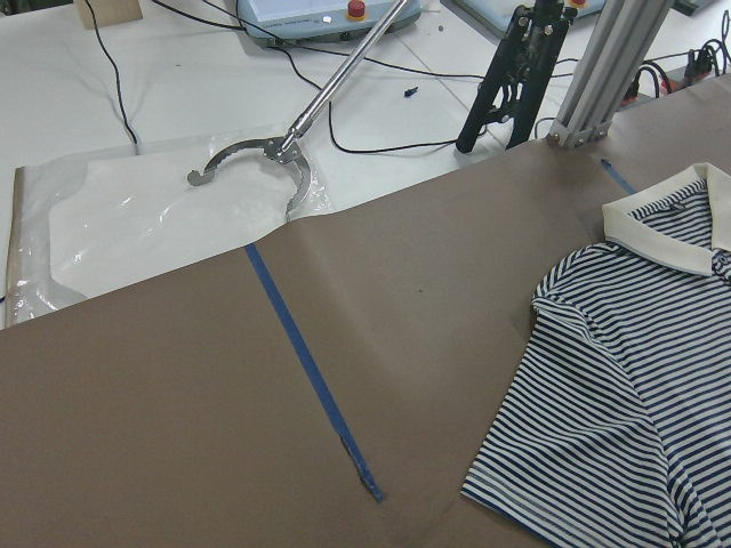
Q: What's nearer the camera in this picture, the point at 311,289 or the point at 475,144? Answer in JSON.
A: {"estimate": "point at 311,289"}
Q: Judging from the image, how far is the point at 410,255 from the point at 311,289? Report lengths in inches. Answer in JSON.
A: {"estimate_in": 4.0}
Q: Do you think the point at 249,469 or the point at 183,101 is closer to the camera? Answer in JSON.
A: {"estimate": "point at 249,469"}
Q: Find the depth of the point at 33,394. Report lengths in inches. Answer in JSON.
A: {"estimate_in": 15.9}
